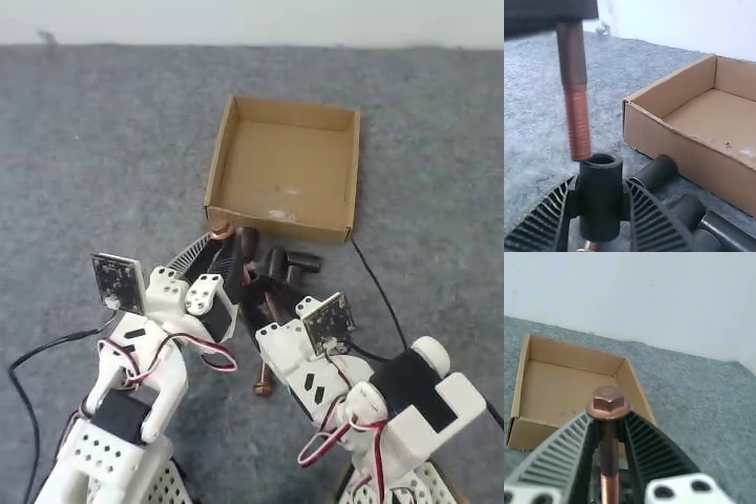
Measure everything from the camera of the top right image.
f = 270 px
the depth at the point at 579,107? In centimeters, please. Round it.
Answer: Around 10 cm
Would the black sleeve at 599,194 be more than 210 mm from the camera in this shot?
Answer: No
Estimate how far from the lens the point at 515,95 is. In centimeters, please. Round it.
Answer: Around 31 cm
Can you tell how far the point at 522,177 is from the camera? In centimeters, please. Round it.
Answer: Around 21 cm
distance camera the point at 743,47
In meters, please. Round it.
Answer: Around 0.42 m
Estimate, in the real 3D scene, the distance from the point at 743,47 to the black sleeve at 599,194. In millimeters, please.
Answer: Around 391 mm
